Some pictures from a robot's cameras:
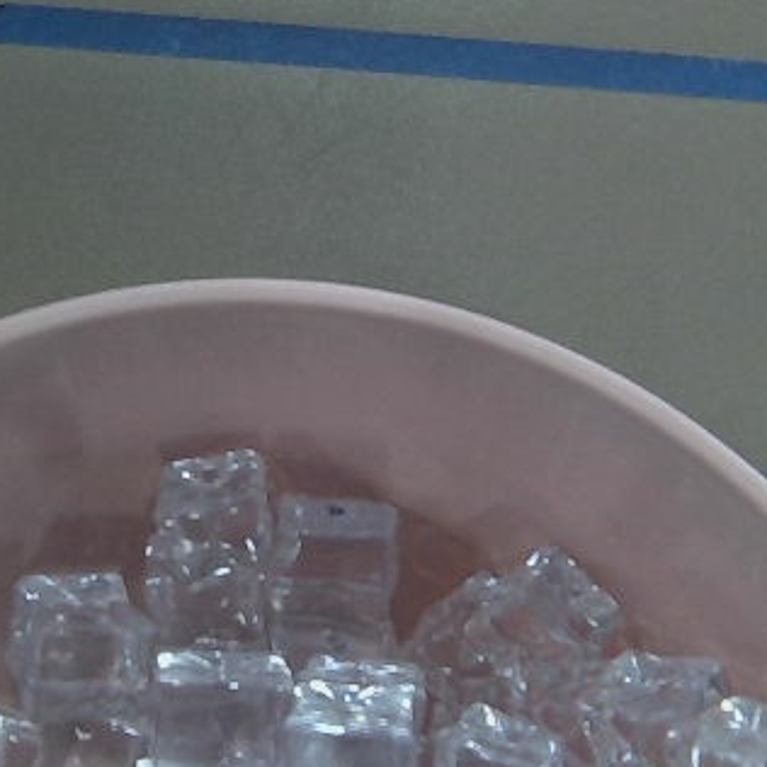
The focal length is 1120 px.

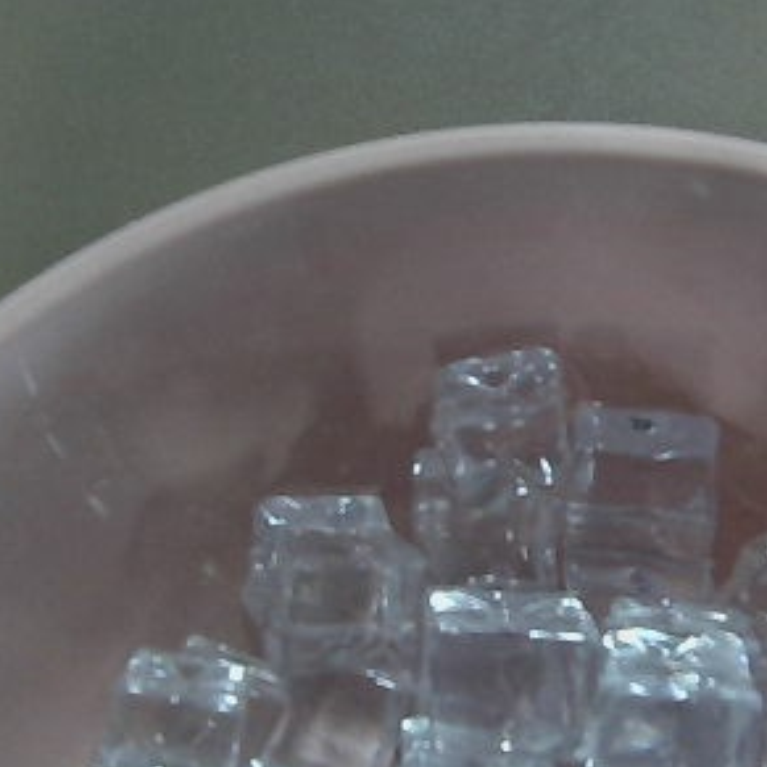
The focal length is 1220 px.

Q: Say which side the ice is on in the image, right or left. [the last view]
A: right
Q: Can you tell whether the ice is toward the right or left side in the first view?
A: left
